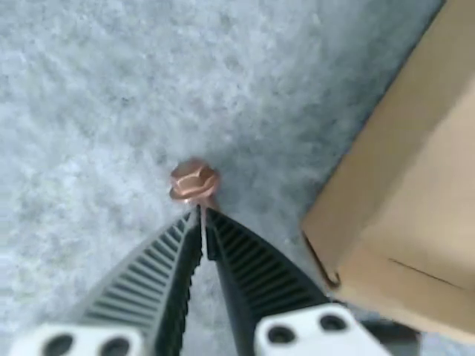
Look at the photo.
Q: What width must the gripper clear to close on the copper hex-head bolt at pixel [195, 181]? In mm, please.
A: 18 millimetres
